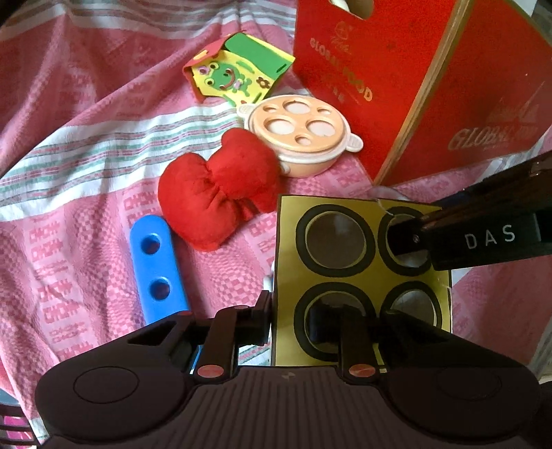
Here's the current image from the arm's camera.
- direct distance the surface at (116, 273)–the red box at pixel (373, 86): 30.1cm.
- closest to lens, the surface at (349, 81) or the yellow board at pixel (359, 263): The yellow board at pixel (359, 263).
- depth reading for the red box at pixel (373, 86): 21.3cm.
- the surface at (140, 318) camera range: 18.7cm.
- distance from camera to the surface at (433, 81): 14.6cm.
